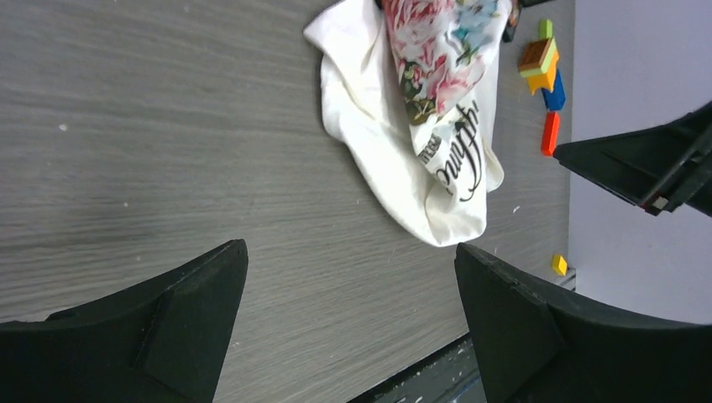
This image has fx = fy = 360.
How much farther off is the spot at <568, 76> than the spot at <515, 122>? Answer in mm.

174

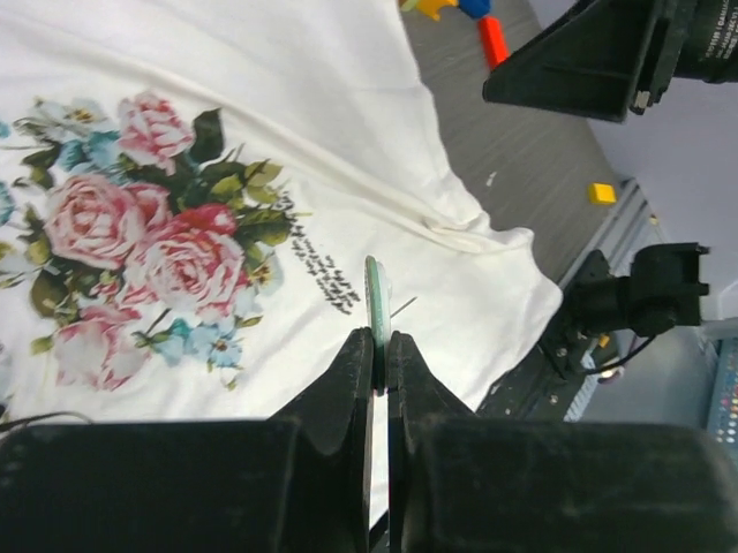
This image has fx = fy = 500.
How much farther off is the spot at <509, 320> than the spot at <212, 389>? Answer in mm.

193

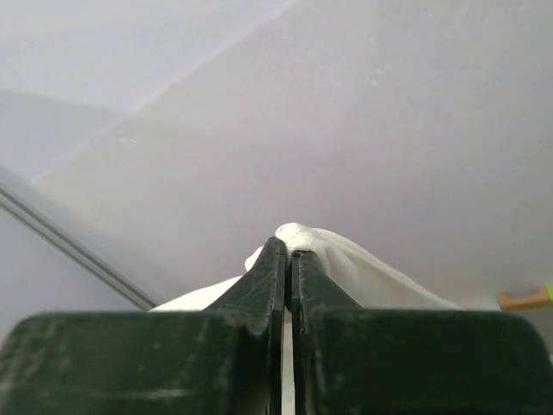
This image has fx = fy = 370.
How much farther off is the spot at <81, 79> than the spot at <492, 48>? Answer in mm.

175

